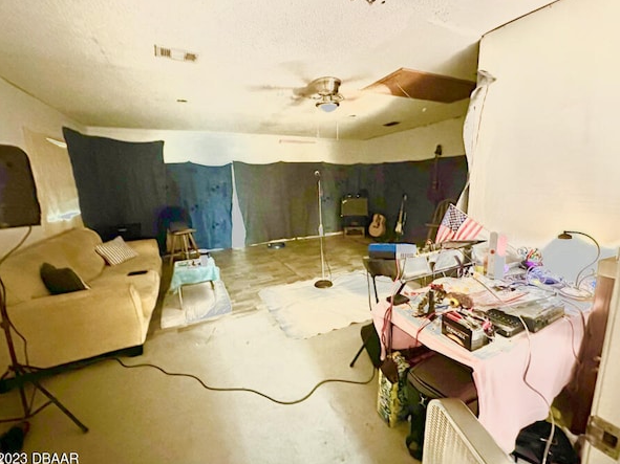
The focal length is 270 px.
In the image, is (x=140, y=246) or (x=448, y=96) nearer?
(x=448, y=96)

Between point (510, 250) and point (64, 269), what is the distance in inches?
104

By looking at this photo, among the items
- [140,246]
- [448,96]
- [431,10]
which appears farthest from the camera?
[140,246]

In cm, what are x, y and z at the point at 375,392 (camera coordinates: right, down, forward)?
(38, 93, 154)

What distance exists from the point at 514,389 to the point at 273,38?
2001 millimetres

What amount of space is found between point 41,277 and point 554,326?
2.51 metres

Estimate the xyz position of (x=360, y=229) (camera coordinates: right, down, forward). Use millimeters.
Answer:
(1009, -37, 5264)

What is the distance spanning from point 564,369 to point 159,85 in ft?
10.1

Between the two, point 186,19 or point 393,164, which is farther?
point 393,164

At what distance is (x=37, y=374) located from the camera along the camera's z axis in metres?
1.46

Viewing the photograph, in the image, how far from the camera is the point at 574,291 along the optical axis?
3.96 ft

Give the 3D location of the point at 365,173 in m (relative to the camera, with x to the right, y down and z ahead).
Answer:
(1.13, -1.19, 5.36)

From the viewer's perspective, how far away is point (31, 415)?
1344mm

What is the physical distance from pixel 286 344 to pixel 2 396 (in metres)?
1.43

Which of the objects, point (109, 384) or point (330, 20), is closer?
point (330, 20)

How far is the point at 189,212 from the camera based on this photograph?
444 cm

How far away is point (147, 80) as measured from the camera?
2091mm

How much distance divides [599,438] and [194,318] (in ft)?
8.29

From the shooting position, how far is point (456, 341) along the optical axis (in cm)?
94

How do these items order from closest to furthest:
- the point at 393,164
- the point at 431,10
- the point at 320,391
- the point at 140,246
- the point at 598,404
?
the point at 598,404 → the point at 431,10 → the point at 320,391 → the point at 140,246 → the point at 393,164

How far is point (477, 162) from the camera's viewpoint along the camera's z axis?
163 centimetres

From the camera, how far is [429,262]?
138 cm

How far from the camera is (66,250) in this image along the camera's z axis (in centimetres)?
183
